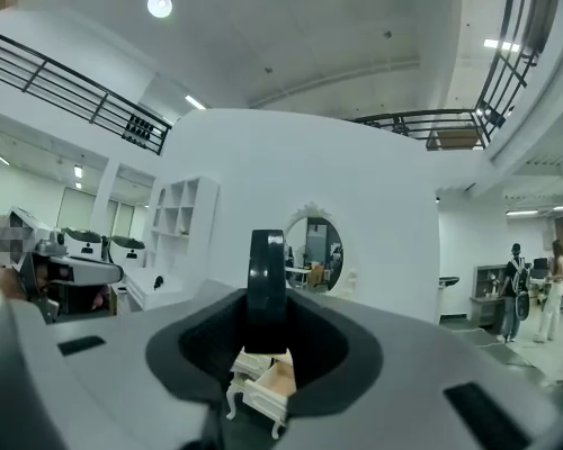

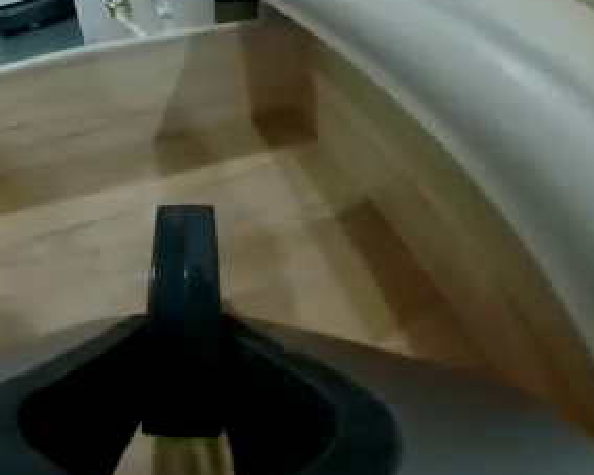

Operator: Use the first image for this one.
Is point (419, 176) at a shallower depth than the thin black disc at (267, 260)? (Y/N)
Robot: N
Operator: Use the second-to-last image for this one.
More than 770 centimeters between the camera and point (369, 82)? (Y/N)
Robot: N
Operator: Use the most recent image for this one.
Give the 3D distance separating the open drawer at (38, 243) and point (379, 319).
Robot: 19 centimeters
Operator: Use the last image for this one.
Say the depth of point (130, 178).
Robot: 18 centimeters
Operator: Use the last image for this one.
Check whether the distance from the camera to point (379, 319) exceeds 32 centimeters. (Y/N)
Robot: N
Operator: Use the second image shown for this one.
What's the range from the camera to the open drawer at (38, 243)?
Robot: 14 centimeters
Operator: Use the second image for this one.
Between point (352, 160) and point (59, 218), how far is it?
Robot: 19 centimeters
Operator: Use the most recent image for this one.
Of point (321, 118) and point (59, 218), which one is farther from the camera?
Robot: point (321, 118)
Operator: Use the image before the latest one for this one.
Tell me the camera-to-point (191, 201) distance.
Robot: 157 centimeters
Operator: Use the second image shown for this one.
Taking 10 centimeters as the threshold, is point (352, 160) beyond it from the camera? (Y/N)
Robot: Y
